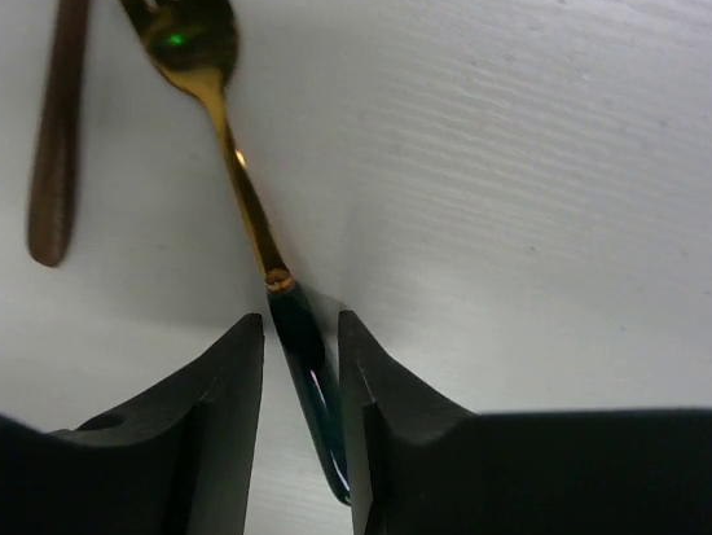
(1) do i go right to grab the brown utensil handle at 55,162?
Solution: No
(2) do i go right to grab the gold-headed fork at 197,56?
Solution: No
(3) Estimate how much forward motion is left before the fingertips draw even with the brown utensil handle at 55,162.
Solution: Approx. 2.4 cm
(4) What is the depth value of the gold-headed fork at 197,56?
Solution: Approx. 12.2 cm
